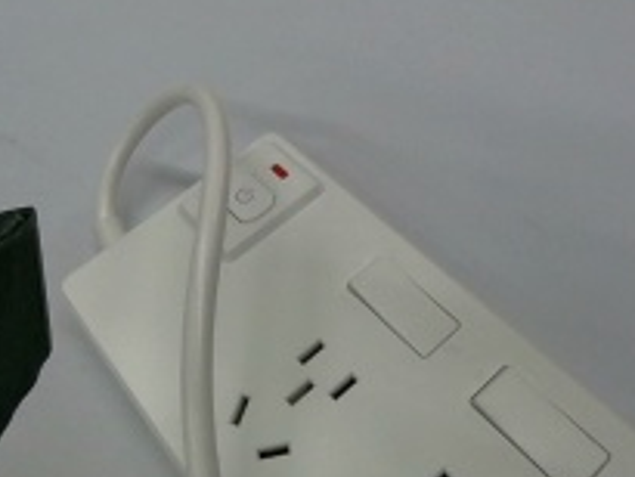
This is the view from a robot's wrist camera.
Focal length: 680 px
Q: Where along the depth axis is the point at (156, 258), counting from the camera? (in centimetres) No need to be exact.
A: 20 cm
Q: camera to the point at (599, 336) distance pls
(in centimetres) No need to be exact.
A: 20 cm
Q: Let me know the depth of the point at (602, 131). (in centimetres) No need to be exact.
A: 24 cm
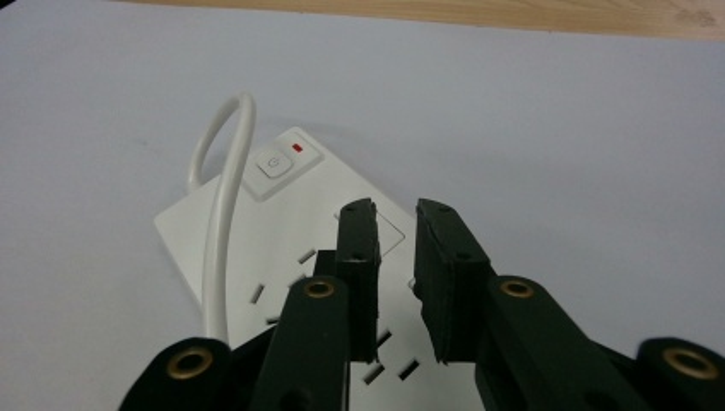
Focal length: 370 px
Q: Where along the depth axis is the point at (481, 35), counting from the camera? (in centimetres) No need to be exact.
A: 26 cm
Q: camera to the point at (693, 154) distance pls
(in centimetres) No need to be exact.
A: 18 cm
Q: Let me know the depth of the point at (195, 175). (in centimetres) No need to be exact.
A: 20 cm
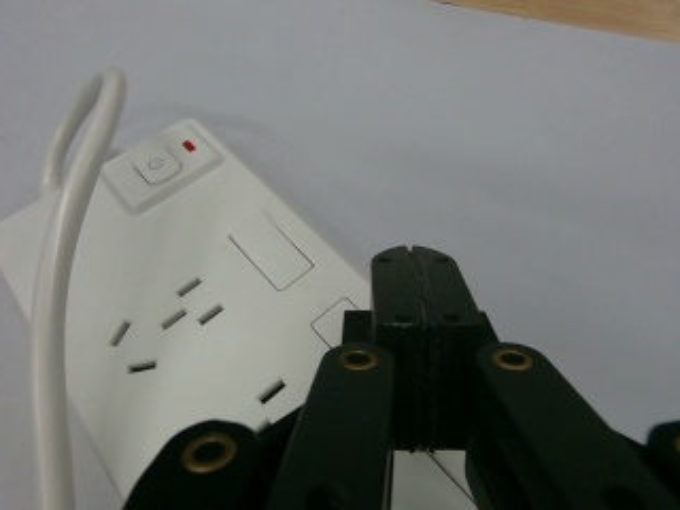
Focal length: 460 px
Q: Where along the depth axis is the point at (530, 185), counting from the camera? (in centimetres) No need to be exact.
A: 19 cm
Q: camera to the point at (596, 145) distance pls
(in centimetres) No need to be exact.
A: 20 cm
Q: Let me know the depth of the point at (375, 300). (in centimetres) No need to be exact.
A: 9 cm
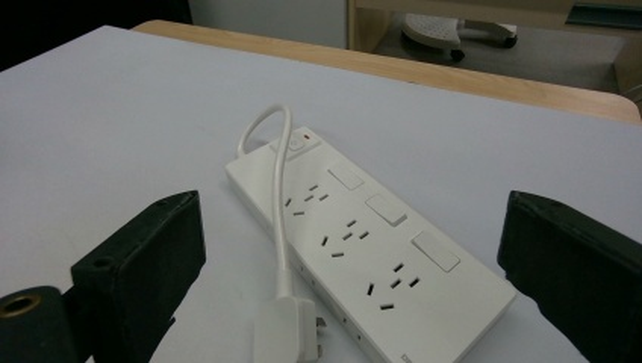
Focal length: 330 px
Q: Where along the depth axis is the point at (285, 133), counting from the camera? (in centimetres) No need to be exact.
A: 24 cm
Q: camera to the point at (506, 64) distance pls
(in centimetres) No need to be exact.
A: 167 cm
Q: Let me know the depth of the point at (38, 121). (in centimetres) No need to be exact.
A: 38 cm
